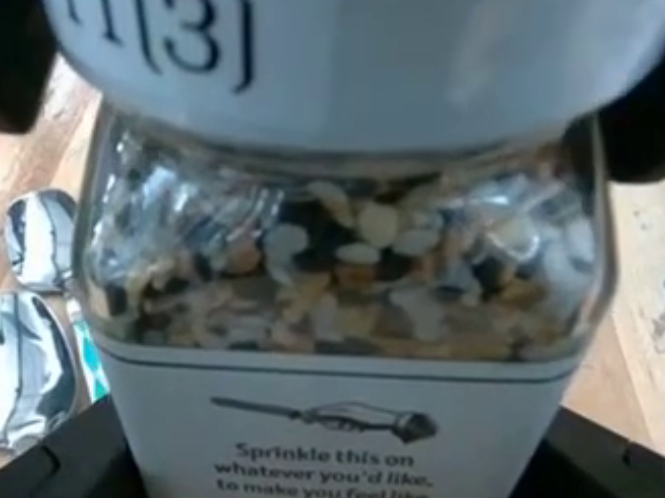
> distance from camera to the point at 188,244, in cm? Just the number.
5.1
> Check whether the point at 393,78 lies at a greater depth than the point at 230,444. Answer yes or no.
no
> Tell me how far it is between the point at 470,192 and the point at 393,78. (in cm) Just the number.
1.3
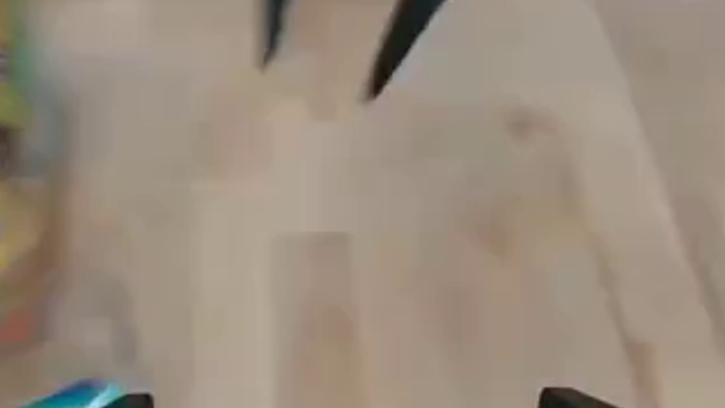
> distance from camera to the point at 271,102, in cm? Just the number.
51.3
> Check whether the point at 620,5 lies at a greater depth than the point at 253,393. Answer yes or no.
yes
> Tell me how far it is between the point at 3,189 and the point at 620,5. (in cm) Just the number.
42.2
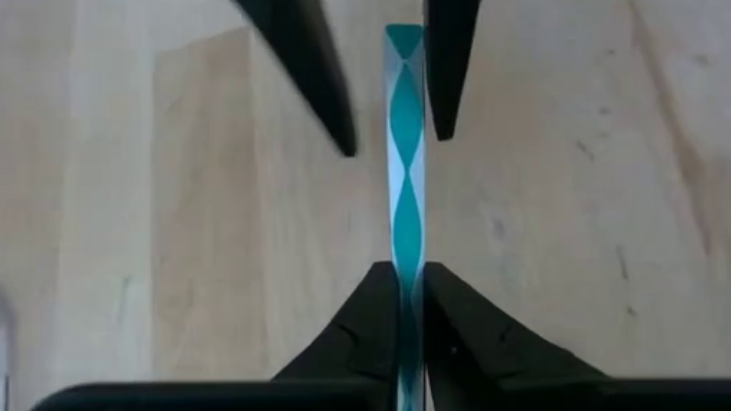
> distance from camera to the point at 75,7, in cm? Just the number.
22.6
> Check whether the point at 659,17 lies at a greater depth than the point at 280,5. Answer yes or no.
yes
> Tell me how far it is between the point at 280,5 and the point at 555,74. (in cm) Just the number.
10.2
